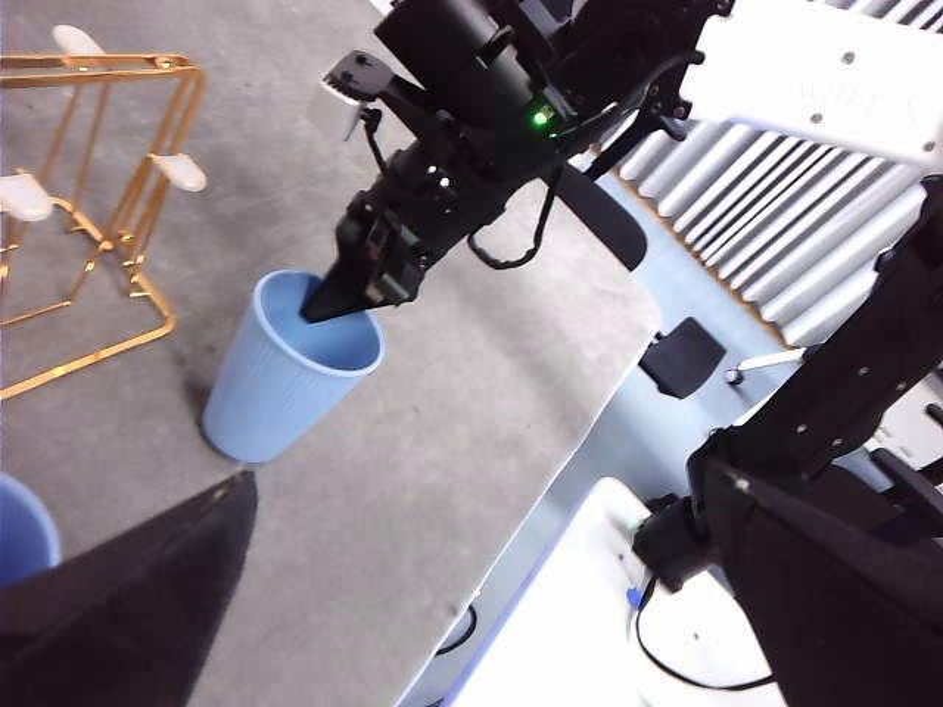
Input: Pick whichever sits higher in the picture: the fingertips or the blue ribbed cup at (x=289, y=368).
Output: The blue ribbed cup at (x=289, y=368)
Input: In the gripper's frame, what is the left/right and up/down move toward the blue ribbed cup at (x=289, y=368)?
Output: 0.103 m to the left, then 0.060 m down
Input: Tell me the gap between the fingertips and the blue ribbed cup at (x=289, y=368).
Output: About 0.247 m
